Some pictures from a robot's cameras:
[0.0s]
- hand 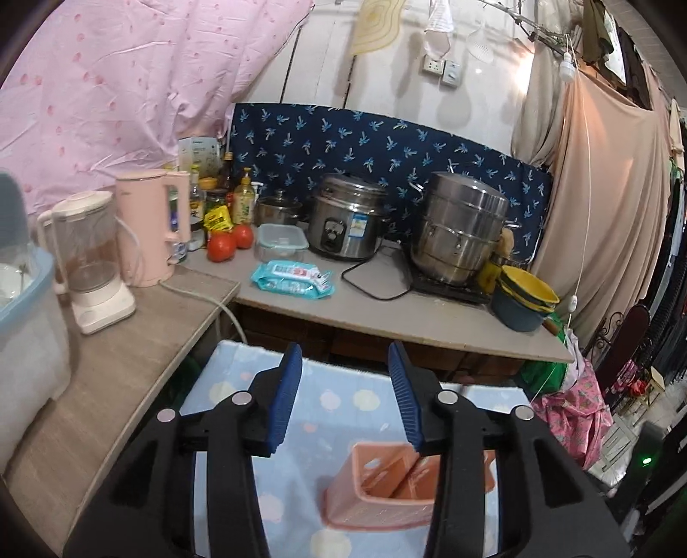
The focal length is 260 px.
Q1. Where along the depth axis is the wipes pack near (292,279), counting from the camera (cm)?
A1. 62.7

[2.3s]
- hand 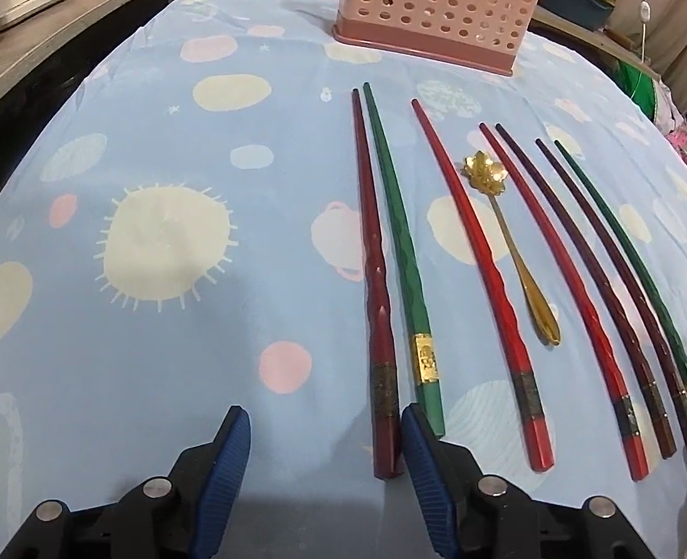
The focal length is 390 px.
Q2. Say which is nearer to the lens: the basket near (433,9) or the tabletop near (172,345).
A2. tabletop

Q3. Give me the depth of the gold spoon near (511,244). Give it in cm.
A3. 18.5

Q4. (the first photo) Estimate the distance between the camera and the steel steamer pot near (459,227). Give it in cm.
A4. 70.3

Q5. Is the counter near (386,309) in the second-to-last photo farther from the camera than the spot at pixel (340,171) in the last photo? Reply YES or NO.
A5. YES

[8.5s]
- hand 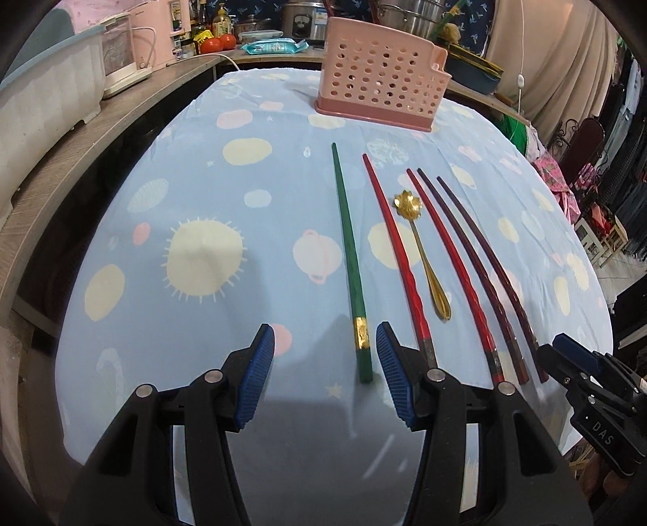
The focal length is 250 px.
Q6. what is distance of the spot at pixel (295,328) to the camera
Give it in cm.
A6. 14.6

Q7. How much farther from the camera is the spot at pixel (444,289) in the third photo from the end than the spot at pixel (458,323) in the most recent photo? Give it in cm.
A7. 61.4

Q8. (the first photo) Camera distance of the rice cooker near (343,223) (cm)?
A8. 79.5

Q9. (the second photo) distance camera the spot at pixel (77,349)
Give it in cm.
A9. 12.4

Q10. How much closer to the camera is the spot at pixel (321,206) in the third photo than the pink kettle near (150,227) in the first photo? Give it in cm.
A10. 23.0

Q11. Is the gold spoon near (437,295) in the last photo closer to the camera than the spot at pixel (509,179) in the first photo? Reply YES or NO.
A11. YES

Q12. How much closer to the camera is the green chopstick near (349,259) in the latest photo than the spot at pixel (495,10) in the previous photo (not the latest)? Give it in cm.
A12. 9.9

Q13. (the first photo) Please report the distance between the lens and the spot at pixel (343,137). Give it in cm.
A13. 93.9

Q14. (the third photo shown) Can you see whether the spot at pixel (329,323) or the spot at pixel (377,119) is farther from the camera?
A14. spot at pixel (377,119)

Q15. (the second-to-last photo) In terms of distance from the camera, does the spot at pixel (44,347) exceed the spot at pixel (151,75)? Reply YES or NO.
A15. NO

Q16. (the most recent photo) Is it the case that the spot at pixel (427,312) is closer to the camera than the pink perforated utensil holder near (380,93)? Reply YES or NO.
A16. YES

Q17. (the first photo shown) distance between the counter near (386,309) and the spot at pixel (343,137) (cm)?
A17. 69.6

